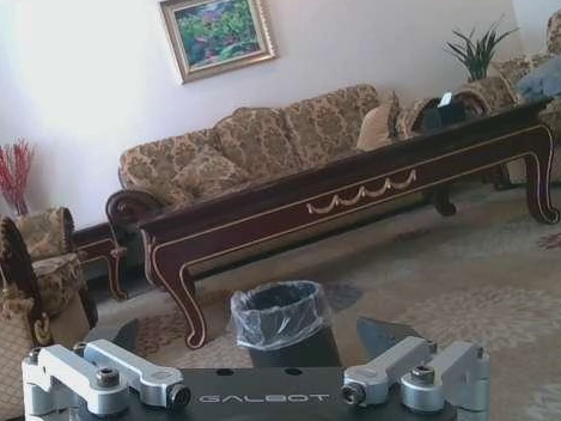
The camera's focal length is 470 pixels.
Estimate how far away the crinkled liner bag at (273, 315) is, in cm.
109.7
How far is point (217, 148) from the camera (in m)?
3.469
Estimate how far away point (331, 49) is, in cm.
384.4
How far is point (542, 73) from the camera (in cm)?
238.9
